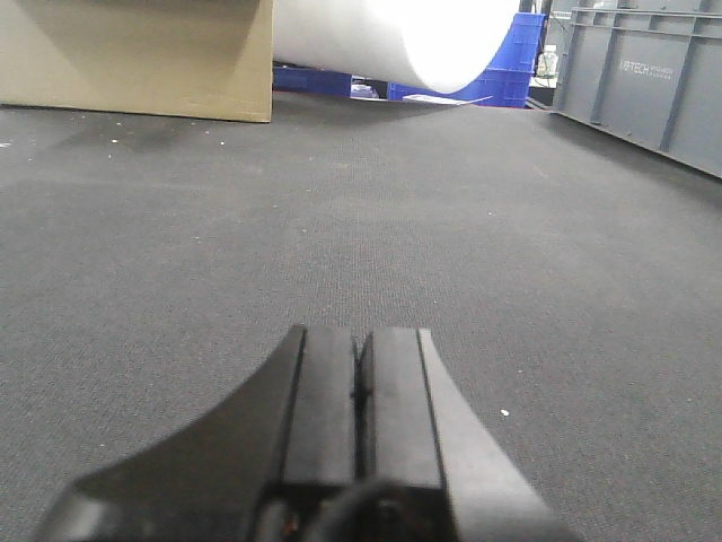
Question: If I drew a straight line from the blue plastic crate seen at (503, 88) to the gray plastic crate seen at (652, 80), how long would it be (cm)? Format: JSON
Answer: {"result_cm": 51.7}

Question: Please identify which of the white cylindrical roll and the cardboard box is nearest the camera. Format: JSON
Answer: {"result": "cardboard box"}

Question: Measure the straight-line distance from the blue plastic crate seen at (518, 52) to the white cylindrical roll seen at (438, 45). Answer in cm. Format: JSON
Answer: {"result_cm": 43.0}

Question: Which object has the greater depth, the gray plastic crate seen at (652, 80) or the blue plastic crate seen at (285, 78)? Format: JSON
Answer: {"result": "blue plastic crate"}

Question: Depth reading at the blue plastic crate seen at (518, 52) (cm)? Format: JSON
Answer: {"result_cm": 140.5}

